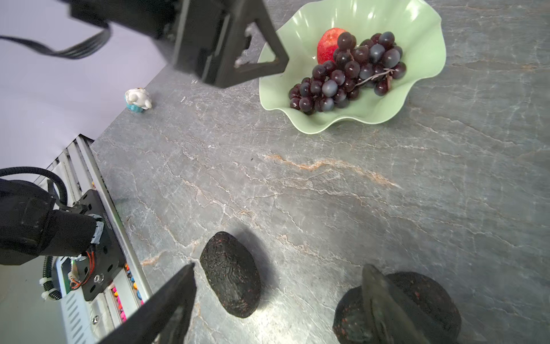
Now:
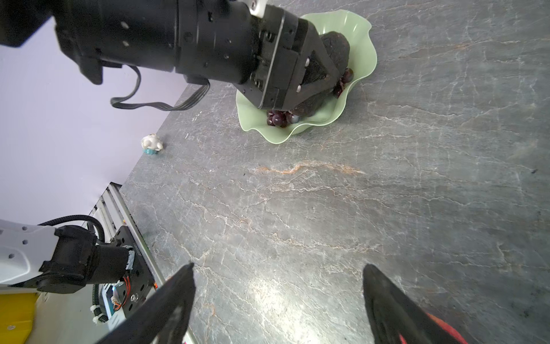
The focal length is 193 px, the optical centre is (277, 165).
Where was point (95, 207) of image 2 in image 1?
[57, 160]
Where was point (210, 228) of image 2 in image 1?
[203, 213]
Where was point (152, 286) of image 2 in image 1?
[122, 268]
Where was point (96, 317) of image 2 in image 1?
[46, 292]
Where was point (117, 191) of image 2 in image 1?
[87, 147]
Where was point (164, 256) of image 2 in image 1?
[141, 235]
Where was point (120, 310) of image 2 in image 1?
[79, 289]
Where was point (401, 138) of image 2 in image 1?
[448, 156]
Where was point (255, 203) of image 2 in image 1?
[263, 196]
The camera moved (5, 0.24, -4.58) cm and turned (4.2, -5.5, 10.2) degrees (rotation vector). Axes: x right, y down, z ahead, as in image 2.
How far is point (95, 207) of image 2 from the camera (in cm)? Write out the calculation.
In image 1: (57, 160)
Lens distortion: small
Corrected for the turn = (57, 160) rotated by (-4.2, 5.5, -10.2) degrees = (97, 208)
Shift in x = 97 - 95 = 2 px, too small to triangulate
Depth by eye ≈ 60.1 cm
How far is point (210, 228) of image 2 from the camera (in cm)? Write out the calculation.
In image 1: (203, 213)
Lens distortion: small
Corrected for the turn = (203, 213) rotated by (-4.2, 5.5, -10.2) degrees = (233, 237)
Shift in x = 233 - 210 = 23 px
Pixels from centre = 233 - 277 = -44 px
Depth = (focal length · move right - pixels from centre · move ahead) / shift = (193 · 5 - (-44) · (-4.58)) / 23 = (965 - 201.52) / 23 = 763.48 / 23 = 33.2 cm
